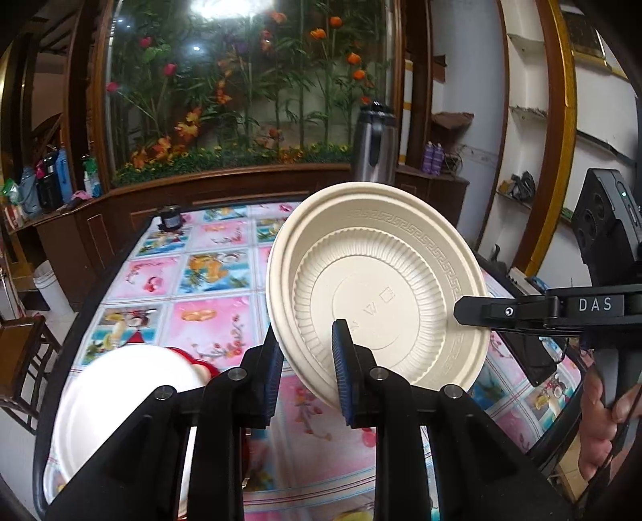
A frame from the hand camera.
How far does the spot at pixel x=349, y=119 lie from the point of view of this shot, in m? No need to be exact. Around 1.30 metres.
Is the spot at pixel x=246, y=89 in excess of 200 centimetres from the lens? No.
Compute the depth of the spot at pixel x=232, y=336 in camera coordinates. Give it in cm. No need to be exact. Around 30 centimetres.
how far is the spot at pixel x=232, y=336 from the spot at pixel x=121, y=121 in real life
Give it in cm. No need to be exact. Around 144 centimetres.
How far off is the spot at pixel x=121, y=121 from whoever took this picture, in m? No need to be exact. Around 0.91 metres.
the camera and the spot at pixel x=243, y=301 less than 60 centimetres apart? Yes.
